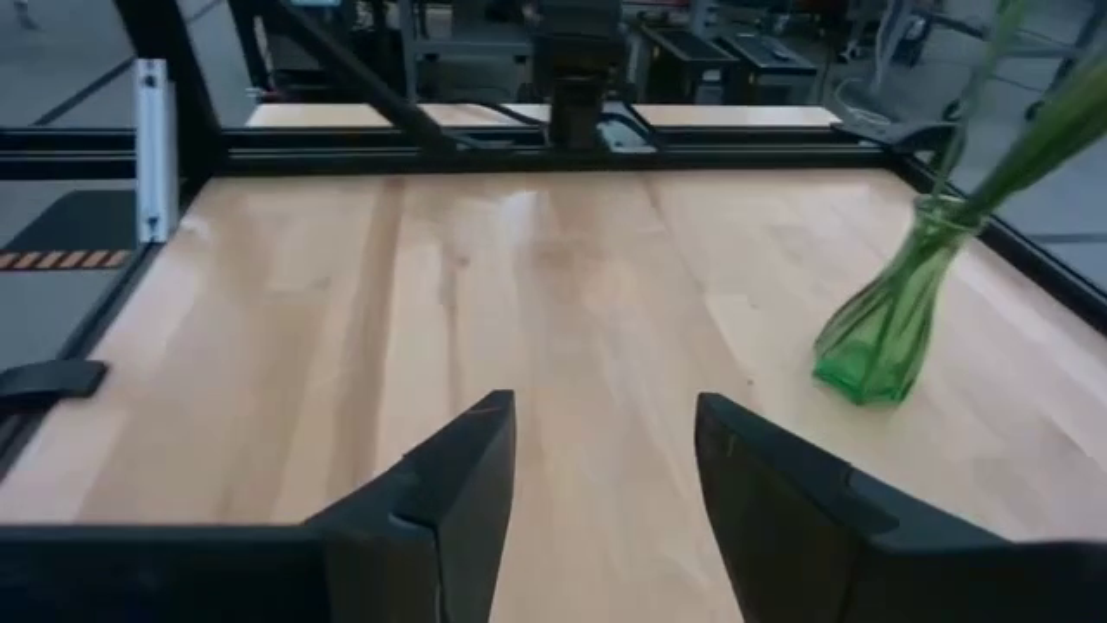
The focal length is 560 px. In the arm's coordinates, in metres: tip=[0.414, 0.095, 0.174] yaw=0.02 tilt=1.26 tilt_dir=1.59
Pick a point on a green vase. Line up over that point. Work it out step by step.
Green vase: pixel (874, 338)
Spot straight below the gripper: below the picture
Gap right in the picture ~ 0.189 m
Gap up in the picture ~ 0.191 m
Picture right, in the arm's axes = (cos(yaw), sin(yaw)) = (cos(0.02), sin(0.02)) = (1.000, 0.020)
Picture up, in the arm's axes = (-sin(yaw), cos(yaw)) = (-0.020, 1.000)
Move = gap right * picture right + gap up * picture up = 0.189 * (1.000, 0.020) + 0.191 * (-0.020, 1.000) = (0.185, 0.195) m
Goal = tip + move = (0.414, 0.095) + (0.185, 0.195) = (0.599, 0.290) m
Length of the move = sqrt(0.185**2 + 0.195**2) = 0.269 m
Lined up before the move (within 0.02 m)? 0.269 >= 0.02, so no
